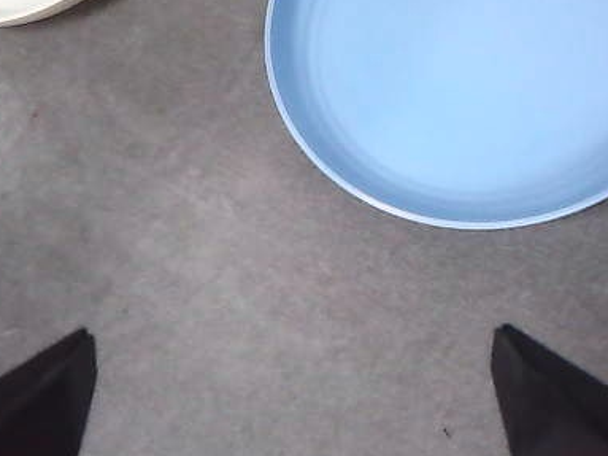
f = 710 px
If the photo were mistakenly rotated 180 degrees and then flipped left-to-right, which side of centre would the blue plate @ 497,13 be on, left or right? right
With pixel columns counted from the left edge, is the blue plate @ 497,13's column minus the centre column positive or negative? positive
